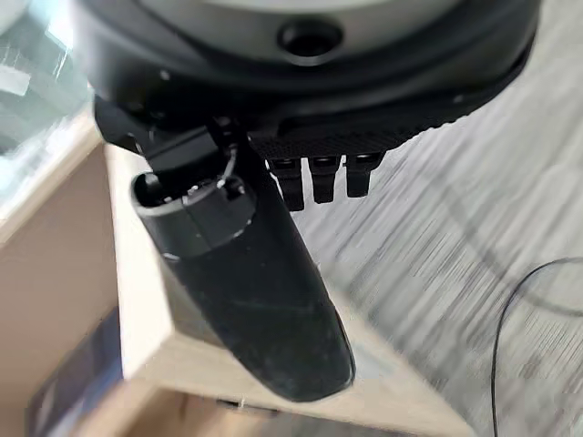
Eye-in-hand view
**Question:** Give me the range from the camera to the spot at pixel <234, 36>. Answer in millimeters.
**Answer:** 44 millimeters

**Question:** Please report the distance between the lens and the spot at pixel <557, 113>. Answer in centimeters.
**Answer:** 87.1 centimeters

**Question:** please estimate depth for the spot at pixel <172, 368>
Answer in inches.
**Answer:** 3.8 inches

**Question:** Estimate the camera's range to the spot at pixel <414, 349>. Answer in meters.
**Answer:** 0.744 meters

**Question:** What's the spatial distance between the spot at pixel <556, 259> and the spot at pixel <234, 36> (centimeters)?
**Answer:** 92.6 centimeters

